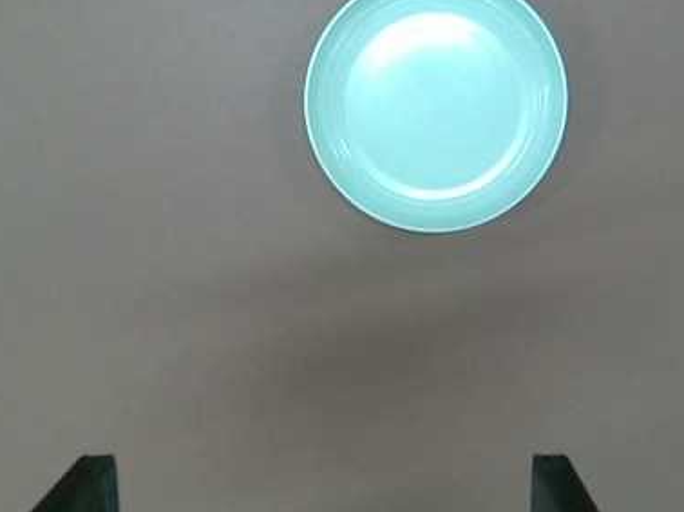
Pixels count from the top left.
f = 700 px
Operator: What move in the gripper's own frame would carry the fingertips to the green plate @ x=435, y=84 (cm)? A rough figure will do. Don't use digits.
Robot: right by six centimetres / up by twelve centimetres / forward by thirty-nine centimetres
